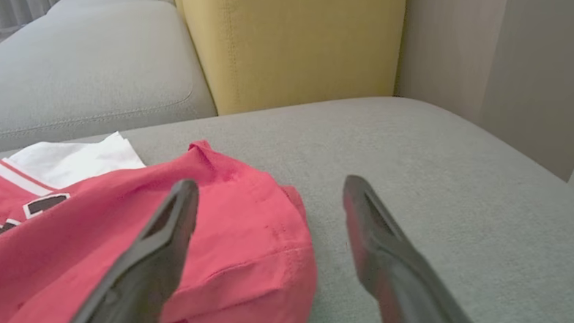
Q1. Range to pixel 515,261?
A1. 0.246 metres.

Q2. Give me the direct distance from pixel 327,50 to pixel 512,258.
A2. 0.398 metres.

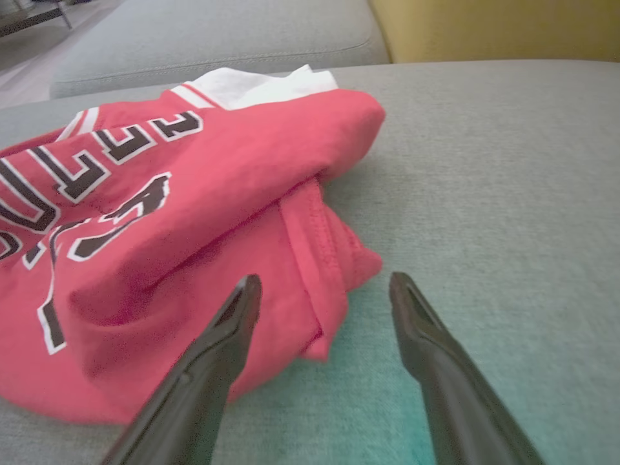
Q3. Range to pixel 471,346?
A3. 0.127 metres.

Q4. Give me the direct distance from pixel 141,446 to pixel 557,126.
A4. 0.289 metres.

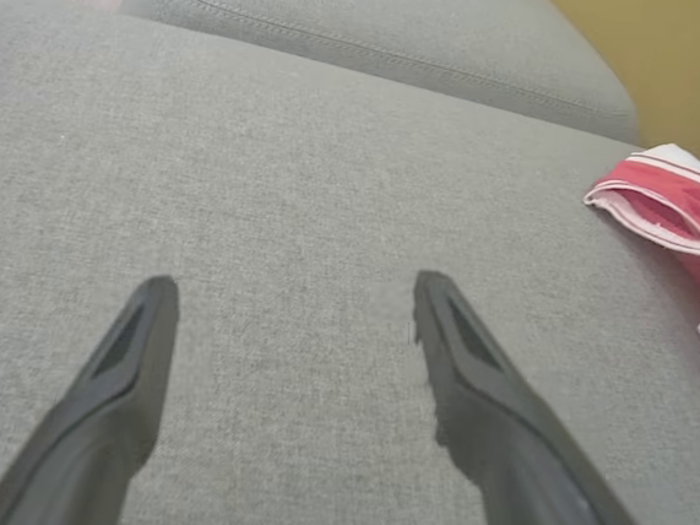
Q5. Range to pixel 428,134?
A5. 0.352 metres.

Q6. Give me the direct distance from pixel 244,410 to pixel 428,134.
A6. 0.224 metres.

